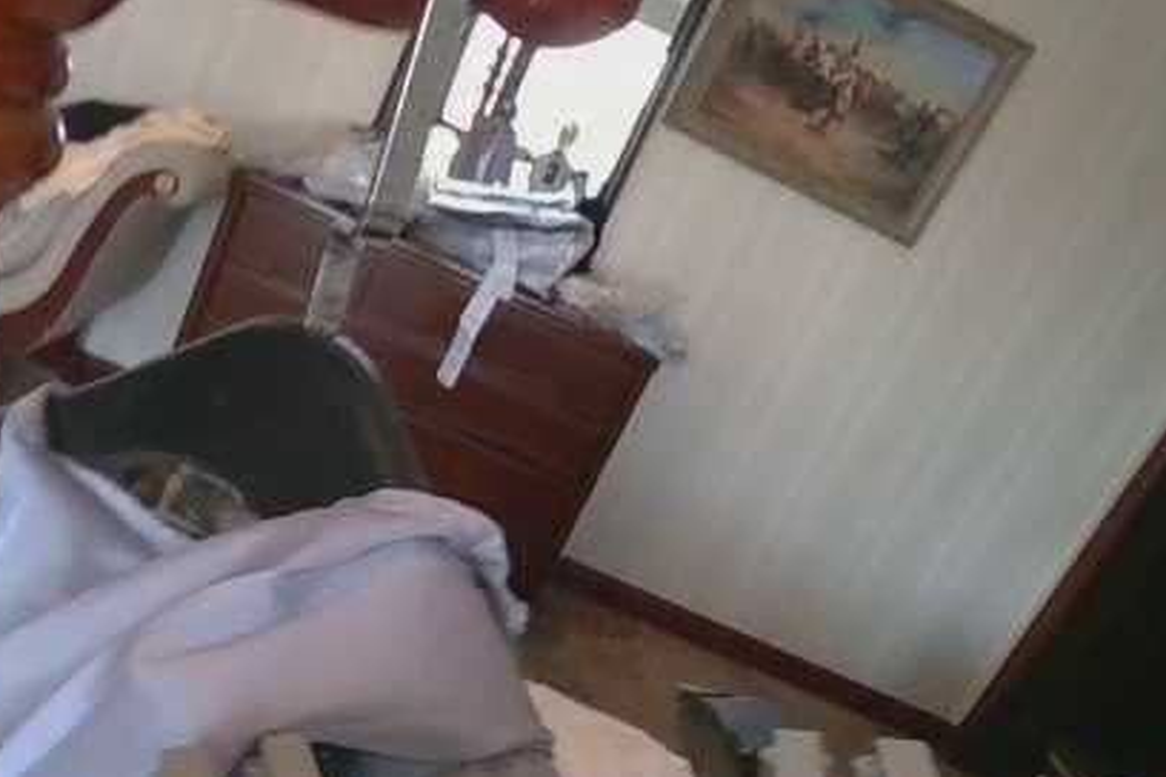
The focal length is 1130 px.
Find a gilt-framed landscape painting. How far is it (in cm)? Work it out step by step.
Pixel: (838, 78)
Edges: (717, 13), (970, 146)
Size in pixels = √((970 - 717)² + (146 - 13)²) = 286 px
Actual size ≈ 81.1 cm
Distance = focal length × actual size / size in pixels = 1130 × 81.1 / 286 = 320.4 cm
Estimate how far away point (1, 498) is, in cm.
30.9
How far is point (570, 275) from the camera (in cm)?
306.1
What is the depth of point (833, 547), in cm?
358.2
